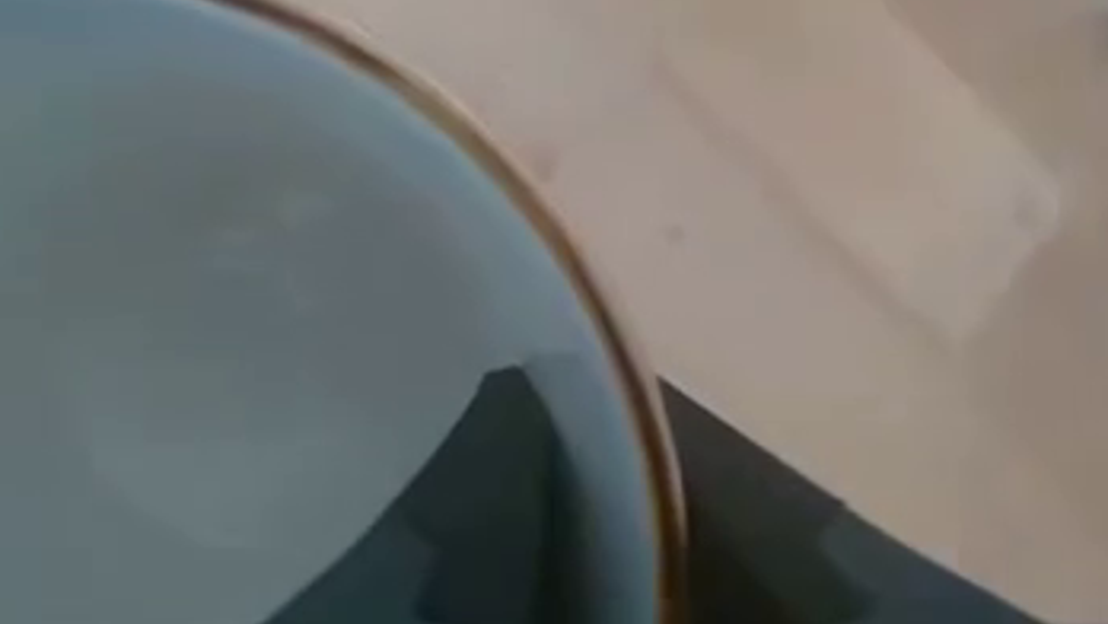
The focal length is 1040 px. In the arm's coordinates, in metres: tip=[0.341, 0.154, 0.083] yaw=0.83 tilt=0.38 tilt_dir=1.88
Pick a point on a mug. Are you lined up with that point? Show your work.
Mug: at (135, 335)
Where the gripper would land: (450, 333)
Gap right in the picture ≈ -0.049 m
Gap up in the picture ≈ 0.008 m
Picture right, in the arm's axes = (cos(yaw), sin(yaw)) = (cos(0.83), sin(0.83)) = (0.675, 0.738)
Picture up, in the arm's axes = (-sin(yaw), cos(yaw)) = (-0.738, 0.675)
Move = gap right × picture right + gap up × picture up = -0.049 × (0.675, 0.738) + 0.008 × (-0.738, 0.675) = (-0.039, -0.031) m
Target = tip + move = (0.341, 0.154) + (-0.039, -0.031) = (0.302, 0.123) m
Length of the move = √((-0.039)² + (-0.031)²) = 0.050 m
Lined up (within 0.02 m)? 0.050 ≥ 0.02, so no
